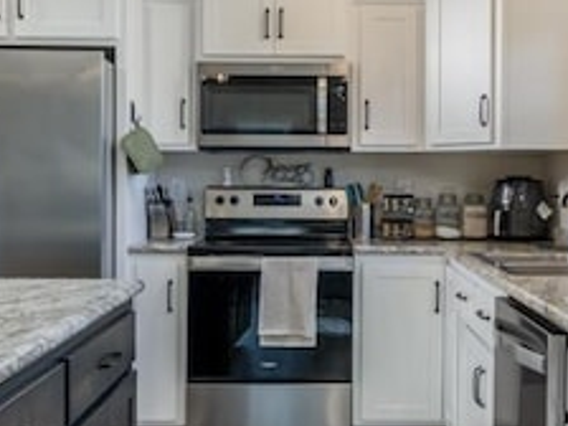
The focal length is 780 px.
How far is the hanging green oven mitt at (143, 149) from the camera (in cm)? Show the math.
Endpoints: (128, 129), (153, 173)
Physical size ~ 23.6 cm
Size in the image = sqrt((153 - 128)**2 + (173 - 129)**2) = 51 px
Distance from the camera = focal length * physical size / size in the image = 780 * 23.6 / 51 = 360.9 cm
